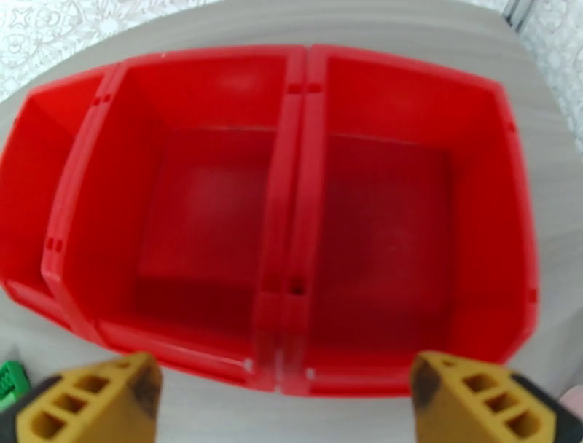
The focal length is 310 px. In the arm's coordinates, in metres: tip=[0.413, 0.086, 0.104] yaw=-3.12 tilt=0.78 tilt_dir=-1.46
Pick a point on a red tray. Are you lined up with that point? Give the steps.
Red tray: pixel (288, 218)
Where the gripper would land if it went straight down: (301, 362)
Offset right in the picture ≈ -0.003 m
Offset up in the picture ≈ 0.056 m
Picture right, in the arm's axes = (cos(yaw), sin(yaw)) = (cos(-3.12), sin(-3.12)) = (-1.000, -0.022)
Picture up, in the arm's axes = (-sin(yaw), cos(yaw)) = (0.022, -1.000)
Move = offset right · picture right + offset up · picture up = -0.003 · (-1.000, -0.022) + 0.056 · (0.022, -1.000) = (0.004, -0.056) m
Goal = tip + move = (0.413, 0.086) + (0.004, -0.056) = (0.417, 0.030) m
Length of the move = √(0.004² + (-0.056)²) = 0.056 m
Lined up (within 0.02 m)? 0.056 ≥ 0.02, so no
